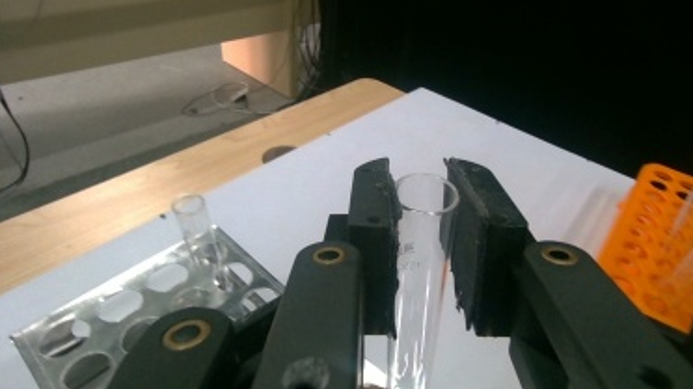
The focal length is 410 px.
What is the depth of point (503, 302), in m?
0.083
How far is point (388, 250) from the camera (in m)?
0.080
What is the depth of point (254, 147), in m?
0.464
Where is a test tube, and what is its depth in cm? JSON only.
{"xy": [190, 211], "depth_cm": 19.1}
